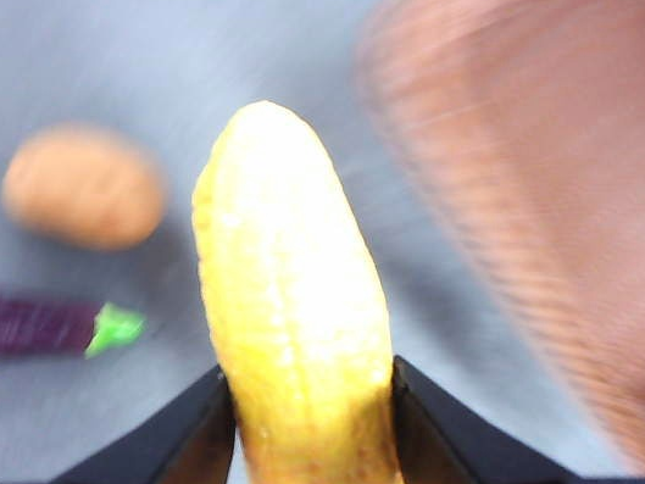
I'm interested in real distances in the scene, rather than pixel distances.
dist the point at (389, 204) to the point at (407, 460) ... 13.1 inches.
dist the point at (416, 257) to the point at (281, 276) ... 12.9 inches.
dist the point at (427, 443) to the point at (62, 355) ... 11.1 inches.
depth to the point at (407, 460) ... 4.9 inches.
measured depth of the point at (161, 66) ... 17.8 inches.
